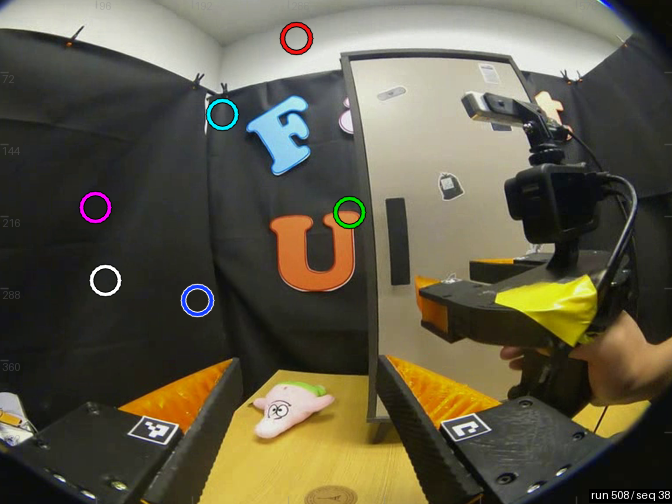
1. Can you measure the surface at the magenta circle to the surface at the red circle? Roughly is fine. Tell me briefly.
About 157 cm, straight-line.
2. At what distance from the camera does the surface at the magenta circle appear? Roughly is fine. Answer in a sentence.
It's 55 cm away.
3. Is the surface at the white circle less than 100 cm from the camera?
Yes
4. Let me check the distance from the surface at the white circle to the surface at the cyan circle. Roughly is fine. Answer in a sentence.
It comes to 86 cm.
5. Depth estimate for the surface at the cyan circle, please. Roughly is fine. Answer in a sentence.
The depth is 96 cm.
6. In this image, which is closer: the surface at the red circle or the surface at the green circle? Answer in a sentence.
The surface at the green circle is nearer the lens.
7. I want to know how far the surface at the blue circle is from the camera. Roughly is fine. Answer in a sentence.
It's roughly 86 cm from the lens.
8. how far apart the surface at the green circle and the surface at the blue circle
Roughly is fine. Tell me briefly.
Around 61 cm.
